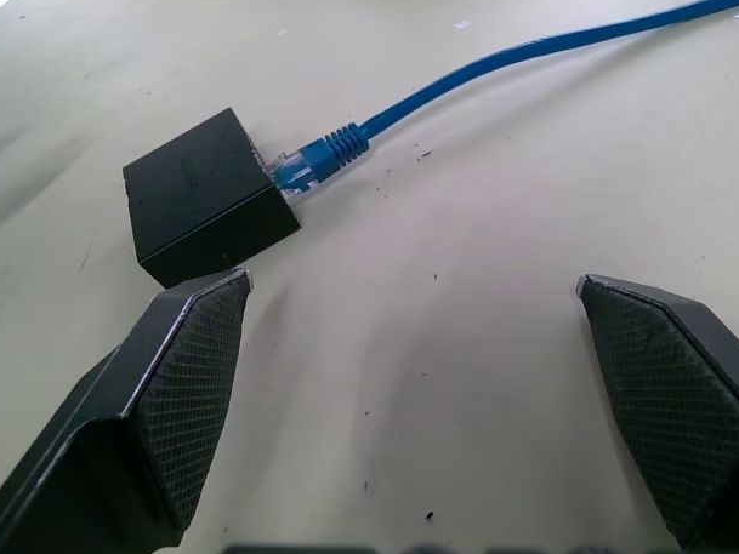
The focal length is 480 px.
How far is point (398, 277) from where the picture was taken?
0.407 ft

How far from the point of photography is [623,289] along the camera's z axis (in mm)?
84

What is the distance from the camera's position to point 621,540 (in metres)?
0.080

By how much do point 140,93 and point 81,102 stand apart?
4.1 centimetres

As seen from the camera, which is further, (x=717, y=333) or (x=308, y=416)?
(x=308, y=416)

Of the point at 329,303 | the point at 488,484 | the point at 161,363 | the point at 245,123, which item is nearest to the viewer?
the point at 161,363

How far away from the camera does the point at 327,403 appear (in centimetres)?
10.8

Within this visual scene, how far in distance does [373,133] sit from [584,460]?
10.7 centimetres

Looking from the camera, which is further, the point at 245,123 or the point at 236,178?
the point at 245,123

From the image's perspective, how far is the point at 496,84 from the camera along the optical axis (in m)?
0.153

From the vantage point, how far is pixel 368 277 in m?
0.127

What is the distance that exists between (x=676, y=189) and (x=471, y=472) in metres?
0.082

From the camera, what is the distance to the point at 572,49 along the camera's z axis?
0.497ft

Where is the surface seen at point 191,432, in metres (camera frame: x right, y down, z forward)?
(-0.026, 0.023, 0.070)

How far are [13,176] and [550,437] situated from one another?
0.831 feet

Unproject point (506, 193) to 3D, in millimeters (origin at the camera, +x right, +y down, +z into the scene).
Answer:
(37, -22, 128)

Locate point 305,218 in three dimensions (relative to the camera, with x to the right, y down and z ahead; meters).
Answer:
(-0.020, -0.018, 0.148)

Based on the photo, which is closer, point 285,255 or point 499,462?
point 499,462

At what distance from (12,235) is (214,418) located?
16.7 centimetres

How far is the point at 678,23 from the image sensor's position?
5.79 inches

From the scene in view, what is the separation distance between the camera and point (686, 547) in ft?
0.217

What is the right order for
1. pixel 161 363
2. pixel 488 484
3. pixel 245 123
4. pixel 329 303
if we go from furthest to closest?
pixel 245 123 → pixel 329 303 → pixel 488 484 → pixel 161 363

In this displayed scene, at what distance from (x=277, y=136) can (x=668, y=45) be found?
13.0 centimetres
